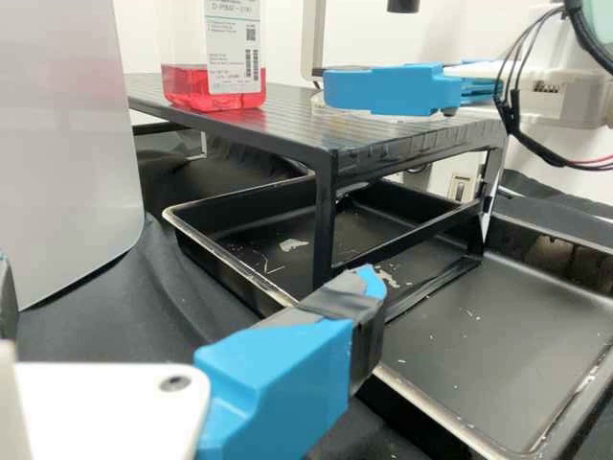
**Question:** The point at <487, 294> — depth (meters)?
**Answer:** Depth: 0.384 meters.

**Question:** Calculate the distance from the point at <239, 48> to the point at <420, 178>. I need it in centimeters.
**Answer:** Straight line: 33.6 centimeters.

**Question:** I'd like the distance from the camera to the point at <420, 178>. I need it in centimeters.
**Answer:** Its depth is about 59.6 centimeters.

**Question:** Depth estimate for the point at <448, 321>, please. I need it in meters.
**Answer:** Close to 0.346 meters.

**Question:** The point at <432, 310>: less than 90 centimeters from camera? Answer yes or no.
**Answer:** Yes

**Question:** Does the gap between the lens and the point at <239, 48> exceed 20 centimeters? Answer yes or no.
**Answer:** Yes

